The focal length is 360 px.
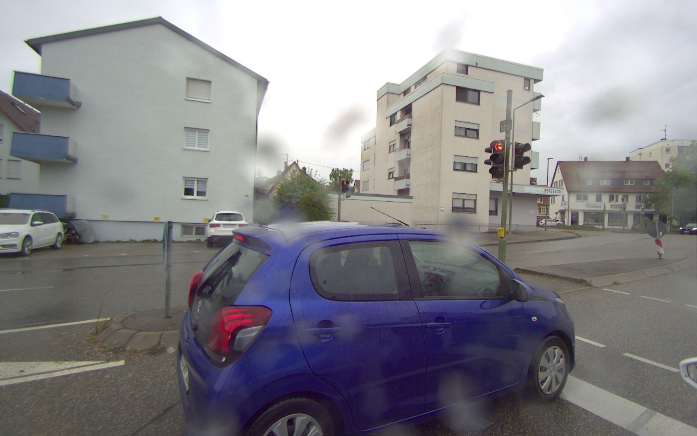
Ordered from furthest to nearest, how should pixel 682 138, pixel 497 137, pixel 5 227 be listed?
pixel 682 138 > pixel 5 227 > pixel 497 137

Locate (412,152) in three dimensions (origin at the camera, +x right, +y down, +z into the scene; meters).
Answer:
(5.70, -6.10, 33.34)

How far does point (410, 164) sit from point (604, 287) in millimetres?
26776

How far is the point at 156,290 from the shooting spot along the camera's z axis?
19020 millimetres

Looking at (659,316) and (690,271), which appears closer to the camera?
(690,271)

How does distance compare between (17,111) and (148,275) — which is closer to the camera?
(148,275)

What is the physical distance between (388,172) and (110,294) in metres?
27.5

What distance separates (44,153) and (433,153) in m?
25.1

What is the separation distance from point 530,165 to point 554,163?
150ft

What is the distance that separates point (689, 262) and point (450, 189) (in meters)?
18.2

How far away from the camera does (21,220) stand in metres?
11.5

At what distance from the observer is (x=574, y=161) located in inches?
2822

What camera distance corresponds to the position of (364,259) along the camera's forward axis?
10.2ft

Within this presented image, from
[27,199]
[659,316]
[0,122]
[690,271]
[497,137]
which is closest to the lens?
[497,137]

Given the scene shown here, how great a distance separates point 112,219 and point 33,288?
13.7 metres

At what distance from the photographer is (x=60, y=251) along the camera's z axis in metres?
12.0

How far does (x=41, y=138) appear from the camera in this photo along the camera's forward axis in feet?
54.0

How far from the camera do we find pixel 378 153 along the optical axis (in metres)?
40.9

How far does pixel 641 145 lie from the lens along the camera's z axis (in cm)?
7325

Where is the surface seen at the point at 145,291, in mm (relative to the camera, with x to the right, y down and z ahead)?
(-10896, 3602, 18875)

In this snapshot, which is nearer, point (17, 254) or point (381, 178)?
point (17, 254)

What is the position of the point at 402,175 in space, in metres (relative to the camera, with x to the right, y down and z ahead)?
(4.90, -4.17, 34.22)

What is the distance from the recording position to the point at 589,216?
6807cm
